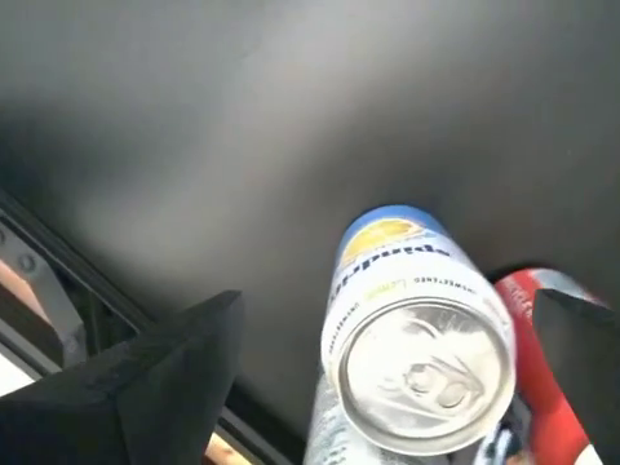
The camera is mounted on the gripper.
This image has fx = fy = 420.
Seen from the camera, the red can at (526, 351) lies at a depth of 165 mm.
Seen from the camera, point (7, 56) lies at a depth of 238 mm.
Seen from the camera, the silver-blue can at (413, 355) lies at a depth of 121 mm.
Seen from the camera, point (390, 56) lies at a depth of 211 mm.
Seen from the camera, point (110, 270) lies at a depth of 263 mm.
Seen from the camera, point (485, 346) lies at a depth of 118 mm.
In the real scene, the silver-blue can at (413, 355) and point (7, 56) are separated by 259 mm, point to point.
